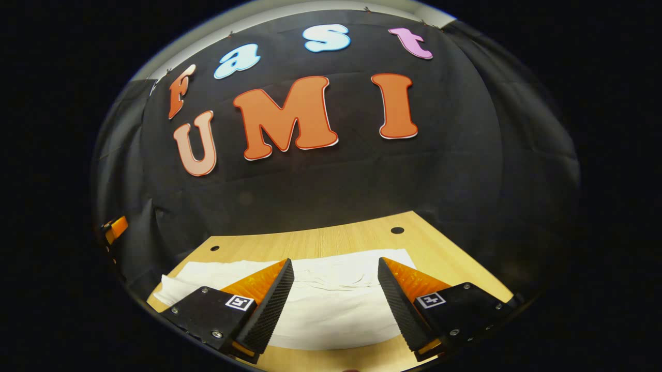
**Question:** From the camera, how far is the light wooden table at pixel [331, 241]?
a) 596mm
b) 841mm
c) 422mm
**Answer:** a) 596mm

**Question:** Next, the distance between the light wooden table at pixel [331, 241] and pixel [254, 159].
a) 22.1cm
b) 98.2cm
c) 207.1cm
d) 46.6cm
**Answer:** d) 46.6cm

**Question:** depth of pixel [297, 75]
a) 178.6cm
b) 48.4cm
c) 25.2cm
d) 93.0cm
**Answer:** b) 48.4cm

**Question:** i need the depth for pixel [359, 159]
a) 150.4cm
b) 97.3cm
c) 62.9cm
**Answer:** c) 62.9cm

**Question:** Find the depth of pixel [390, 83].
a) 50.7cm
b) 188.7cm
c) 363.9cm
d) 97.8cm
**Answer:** a) 50.7cm

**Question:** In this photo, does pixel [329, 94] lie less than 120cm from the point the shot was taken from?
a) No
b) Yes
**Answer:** b) Yes

